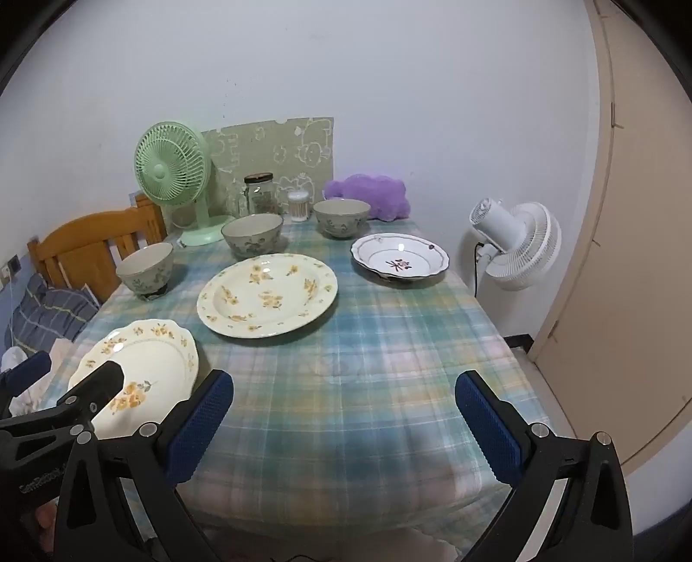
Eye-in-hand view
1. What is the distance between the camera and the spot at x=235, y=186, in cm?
68.8 centimetres
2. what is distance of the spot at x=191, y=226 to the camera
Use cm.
64.6 centimetres
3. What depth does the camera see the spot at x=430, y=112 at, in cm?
60.0 centimetres
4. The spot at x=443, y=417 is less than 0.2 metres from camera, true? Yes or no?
no
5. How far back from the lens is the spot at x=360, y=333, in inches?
13.6 inches
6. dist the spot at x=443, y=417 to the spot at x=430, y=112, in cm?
75.3 centimetres
